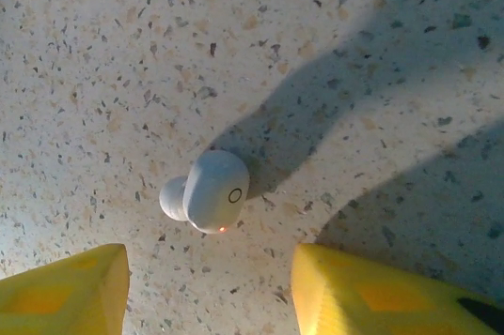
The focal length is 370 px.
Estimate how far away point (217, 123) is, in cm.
10.1
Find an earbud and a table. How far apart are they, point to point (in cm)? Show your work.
Earbud: pixel (209, 190), depth ~ 8.9 cm
Table: pixel (42, 39), depth ~ 13.5 cm
Gap in the image plane ~ 7.7 cm
Depth gap = 13.5 - 8.9 = 4.6 cm
Total distance = sqrt(gap in the image plane**2 + depth gap**2) = sqrt(7.7**2 + 4.6**2) = 9.0 cm
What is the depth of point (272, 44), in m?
0.09
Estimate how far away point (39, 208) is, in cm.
14.6
